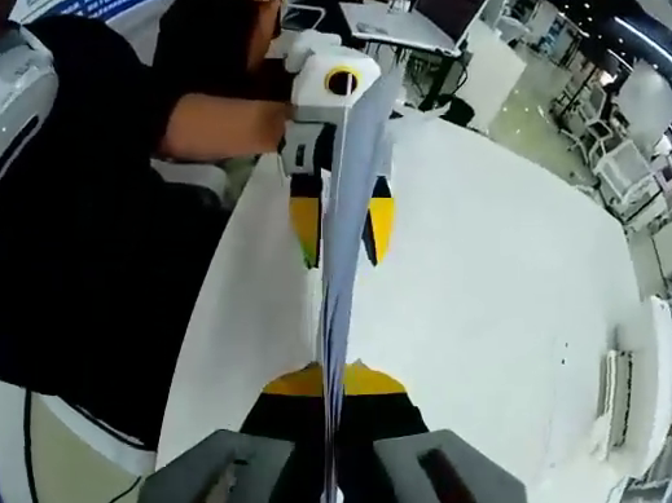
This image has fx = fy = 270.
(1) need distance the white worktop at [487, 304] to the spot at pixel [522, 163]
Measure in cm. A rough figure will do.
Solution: 43 cm
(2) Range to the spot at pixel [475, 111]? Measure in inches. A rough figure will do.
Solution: 68 in
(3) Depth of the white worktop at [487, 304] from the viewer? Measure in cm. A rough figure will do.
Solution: 36 cm
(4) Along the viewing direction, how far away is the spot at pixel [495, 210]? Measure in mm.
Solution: 448 mm
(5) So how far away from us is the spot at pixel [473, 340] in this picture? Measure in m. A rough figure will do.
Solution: 0.33 m
